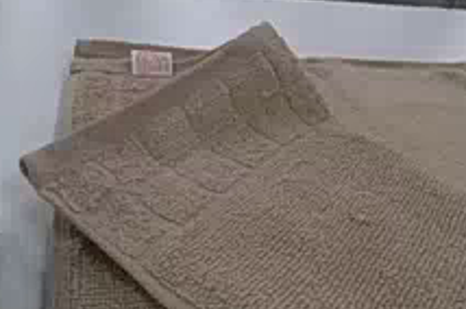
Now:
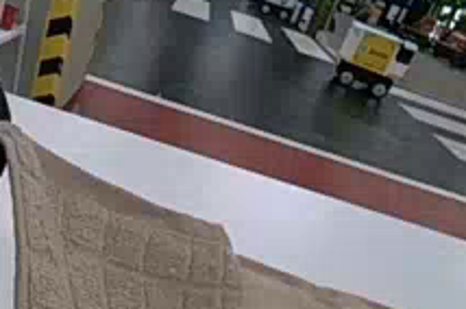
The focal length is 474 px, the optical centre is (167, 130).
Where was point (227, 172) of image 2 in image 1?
out of view
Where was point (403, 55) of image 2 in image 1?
out of view
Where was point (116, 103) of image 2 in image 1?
hidden
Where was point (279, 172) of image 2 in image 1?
hidden
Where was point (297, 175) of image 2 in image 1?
hidden
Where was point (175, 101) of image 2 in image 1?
hidden
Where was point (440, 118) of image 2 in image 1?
out of view
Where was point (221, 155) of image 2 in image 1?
hidden
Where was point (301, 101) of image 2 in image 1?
out of view
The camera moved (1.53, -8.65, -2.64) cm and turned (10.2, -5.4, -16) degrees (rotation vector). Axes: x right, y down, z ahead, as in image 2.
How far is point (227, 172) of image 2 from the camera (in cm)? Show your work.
Same point in image 1: out of view, so can't triangulate
Depth by eye: about 54.1 cm
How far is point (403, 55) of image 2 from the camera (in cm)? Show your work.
Same point in image 1: out of view, so can't triangulate
Depth by eye: about 506.5 cm
